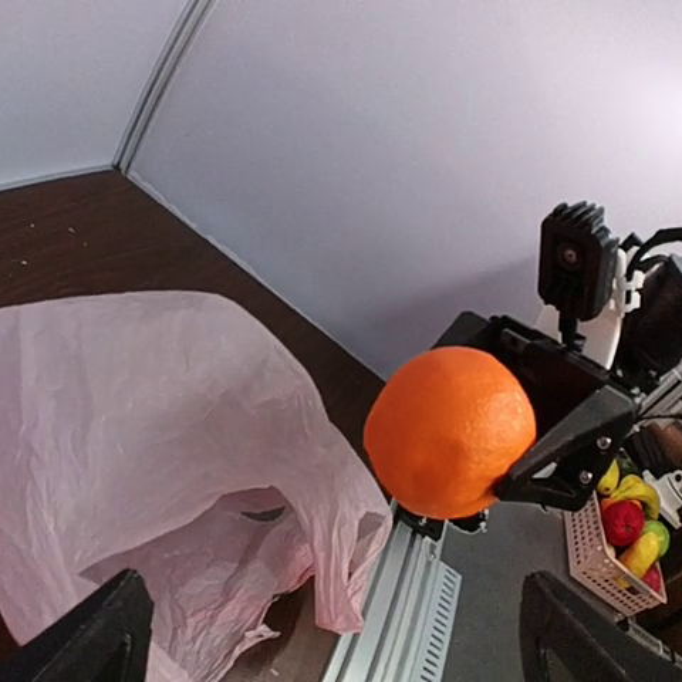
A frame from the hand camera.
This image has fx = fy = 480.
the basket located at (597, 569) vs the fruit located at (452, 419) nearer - The fruit.
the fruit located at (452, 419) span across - 60 mm.
